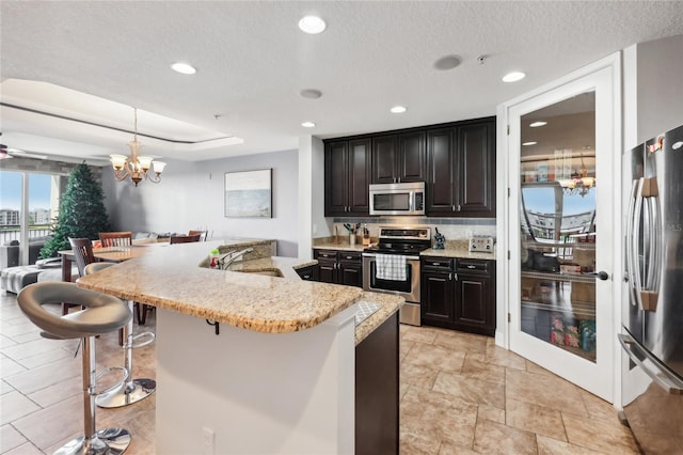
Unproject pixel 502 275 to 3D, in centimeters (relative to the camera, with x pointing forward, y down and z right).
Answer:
(315, 49, 164)

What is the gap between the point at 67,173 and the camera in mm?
7188

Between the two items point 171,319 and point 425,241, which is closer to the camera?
point 171,319

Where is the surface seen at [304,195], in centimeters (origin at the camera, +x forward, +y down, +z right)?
(441, -45, -53)

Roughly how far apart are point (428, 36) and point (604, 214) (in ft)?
5.87

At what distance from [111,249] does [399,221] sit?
13.1 feet

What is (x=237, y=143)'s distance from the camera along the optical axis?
16.6 feet

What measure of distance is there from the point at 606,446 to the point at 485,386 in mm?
766

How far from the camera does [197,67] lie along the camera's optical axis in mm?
2305

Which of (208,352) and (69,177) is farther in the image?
(69,177)

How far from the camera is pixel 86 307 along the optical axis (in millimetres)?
1753

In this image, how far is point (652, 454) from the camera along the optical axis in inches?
62.3

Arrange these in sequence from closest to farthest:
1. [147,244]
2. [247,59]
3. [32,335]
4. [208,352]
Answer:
[208,352] → [247,59] → [32,335] → [147,244]

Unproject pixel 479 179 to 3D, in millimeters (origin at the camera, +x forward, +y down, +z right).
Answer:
(3619, -558, 1625)

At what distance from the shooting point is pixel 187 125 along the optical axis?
492cm

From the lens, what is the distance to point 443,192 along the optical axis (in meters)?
3.86

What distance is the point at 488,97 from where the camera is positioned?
2.93 m

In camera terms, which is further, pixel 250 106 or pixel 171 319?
pixel 250 106

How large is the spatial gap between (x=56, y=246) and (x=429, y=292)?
7684 millimetres

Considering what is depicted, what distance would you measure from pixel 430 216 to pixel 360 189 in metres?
1.06

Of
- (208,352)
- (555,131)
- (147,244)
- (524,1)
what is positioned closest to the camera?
(208,352)

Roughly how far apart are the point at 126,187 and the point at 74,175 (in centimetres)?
100

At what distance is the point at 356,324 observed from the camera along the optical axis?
49.3 inches
